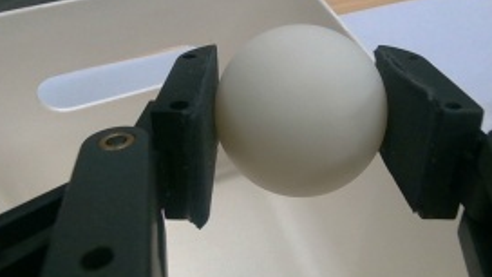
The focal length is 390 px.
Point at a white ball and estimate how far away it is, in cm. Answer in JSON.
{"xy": [301, 109], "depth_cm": 9.7}
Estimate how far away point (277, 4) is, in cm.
18.8
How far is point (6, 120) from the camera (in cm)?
18.6
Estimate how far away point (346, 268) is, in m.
0.24
